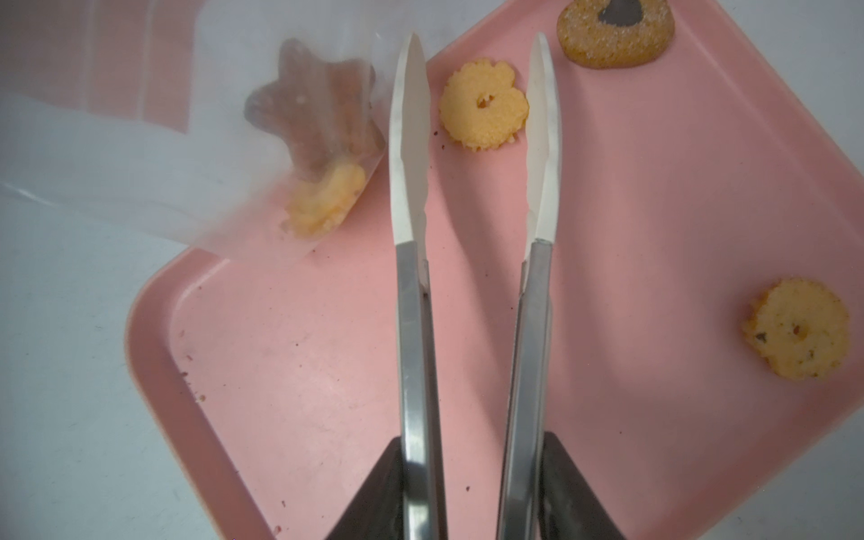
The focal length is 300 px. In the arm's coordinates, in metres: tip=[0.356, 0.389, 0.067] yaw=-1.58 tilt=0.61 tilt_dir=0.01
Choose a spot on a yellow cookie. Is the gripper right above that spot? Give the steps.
Yellow cookie: at (327, 196)
Spot straight below the gripper: (462, 414)
Offset right in the image ≈ -0.063 m
Offset up in the image ≈ 0.092 m
Image right, in the arm's axes = (cos(yaw), sin(yaw)) = (cos(-1.58), sin(-1.58)) = (-0.009, -1.000)
Image up, in the arm's axes = (-sin(yaw), cos(yaw)) = (1.000, -0.009)
Move = offset right · image right + offset up · image up = -0.063 · (-0.009, -1.000) + 0.092 · (1.000, -0.009) = (0.093, 0.062) m
New position = tip + move = (0.356, 0.389) + (0.093, 0.062) = (0.449, 0.451) m
Distance to move = √(0.093² + 0.062²) = 0.112 m
Lined up (within 0.02 m)? 0.112 ≥ 0.02, so no
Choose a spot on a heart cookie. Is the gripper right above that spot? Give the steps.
Heart cookie: at (613, 41)
Spot straight below the gripper: (462, 414)
Offset right in the image ≈ 0.074 m
Offset up in the image ≈ 0.169 m
Image right, in the arm's axes = (cos(yaw), sin(yaw)) = (cos(-1.58), sin(-1.58)) = (-0.009, -1.000)
Image up, in the arm's axes = (-sin(yaw), cos(yaw)) = (1.000, -0.009)
Move = offset right · image right + offset up · image up = 0.074 · (-0.009, -1.000) + 0.169 · (1.000, -0.009) = (0.168, -0.076) m
New position = tip + move = (0.356, 0.389) + (0.168, -0.076) = (0.524, 0.313) m
Distance to move = √(0.168² + (-0.076)²) = 0.184 m
Lined up (within 0.02 m)? 0.184 ≥ 0.02, so no
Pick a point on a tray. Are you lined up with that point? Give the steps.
Tray: at (327, 374)
Spot straight below the gripper: (462, 414)
Offset right in the image ≈ -0.065 m
Offset up in the image ≈ 0.014 m
Image right, in the arm's axes = (cos(yaw), sin(yaw)) = (cos(-1.58), sin(-1.58)) = (-0.009, -1.000)
Image up, in the arm's axes = (-sin(yaw), cos(yaw)) = (1.000, -0.009)
Move = offset right · image right + offset up · image up = -0.065 · (-0.009, -1.000) + 0.014 · (1.000, -0.009) = (0.015, 0.065) m
New position = tip + move = (0.356, 0.389) + (0.015, 0.065) = (0.371, 0.454) m
Distance to move = √(0.015² + 0.065²) = 0.067 m
Lined up (within 0.02 m)? 0.067 ≥ 0.02, so no
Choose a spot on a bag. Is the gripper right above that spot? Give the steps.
Bag: at (140, 154)
Spot straight below the gripper: (462, 414)
Offset right in the image ≈ -0.171 m
Offset up in the image ≈ 0.120 m
Image right, in the arm's axes = (cos(yaw), sin(yaw)) = (cos(-1.58), sin(-1.58)) = (-0.009, -1.000)
Image up, in the arm's axes = (-sin(yaw), cos(yaw)) = (1.000, -0.009)
Move = offset right · image right + offset up · image up = -0.171 · (-0.009, -1.000) + 0.120 · (1.000, -0.009) = (0.122, 0.170) m
New position = tip + move = (0.356, 0.389) + (0.122, 0.170) = (0.478, 0.559) m
Distance to move = √(0.122² + 0.170²) = 0.209 m
Lined up (within 0.02 m)? 0.209 ≥ 0.02, so no
